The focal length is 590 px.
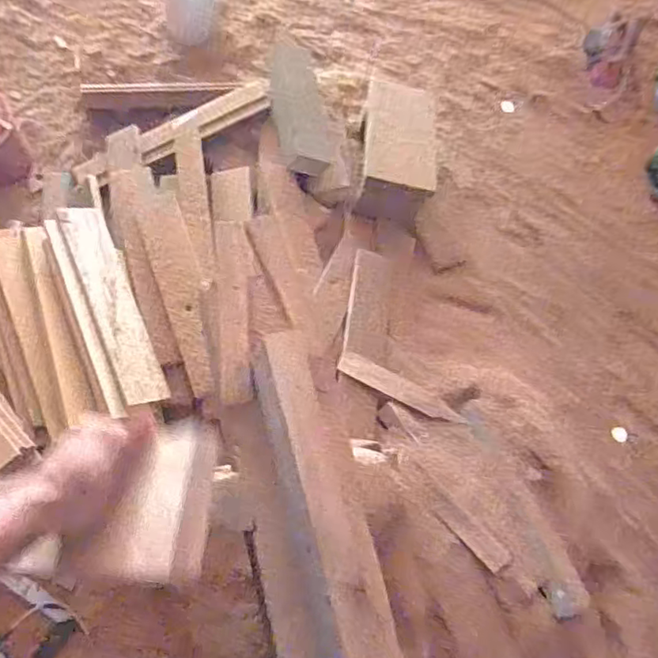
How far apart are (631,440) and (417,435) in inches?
29.70

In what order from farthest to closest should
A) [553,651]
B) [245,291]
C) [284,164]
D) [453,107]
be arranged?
[453,107] → [284,164] → [553,651] → [245,291]

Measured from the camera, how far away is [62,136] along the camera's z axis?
173.5cm

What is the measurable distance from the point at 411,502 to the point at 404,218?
844 mm

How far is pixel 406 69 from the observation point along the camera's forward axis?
7.053 feet

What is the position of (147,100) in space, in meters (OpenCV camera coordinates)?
(-0.567, -0.683, 1.838)

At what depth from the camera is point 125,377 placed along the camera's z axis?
1255 millimetres

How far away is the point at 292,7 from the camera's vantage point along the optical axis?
2.21m

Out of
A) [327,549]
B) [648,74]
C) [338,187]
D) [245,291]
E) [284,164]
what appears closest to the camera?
[327,549]

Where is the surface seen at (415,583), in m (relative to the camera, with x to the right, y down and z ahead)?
(0.192, 0.589, 1.336)

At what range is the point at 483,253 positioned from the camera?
2037mm

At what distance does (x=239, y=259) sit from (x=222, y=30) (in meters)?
1.65

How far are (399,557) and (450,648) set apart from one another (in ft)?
0.84

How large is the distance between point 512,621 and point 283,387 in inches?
43.81

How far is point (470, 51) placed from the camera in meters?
2.29

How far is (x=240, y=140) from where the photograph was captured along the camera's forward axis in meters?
1.80

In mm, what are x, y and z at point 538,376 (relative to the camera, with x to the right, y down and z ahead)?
(584, 154, 1820)

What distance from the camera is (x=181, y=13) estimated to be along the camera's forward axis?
1.97m

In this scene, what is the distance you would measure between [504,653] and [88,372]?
3.922ft

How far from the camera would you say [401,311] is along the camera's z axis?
1694 mm

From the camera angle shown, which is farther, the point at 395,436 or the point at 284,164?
the point at 284,164

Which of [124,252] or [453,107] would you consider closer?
[124,252]

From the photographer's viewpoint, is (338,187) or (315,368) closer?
(315,368)
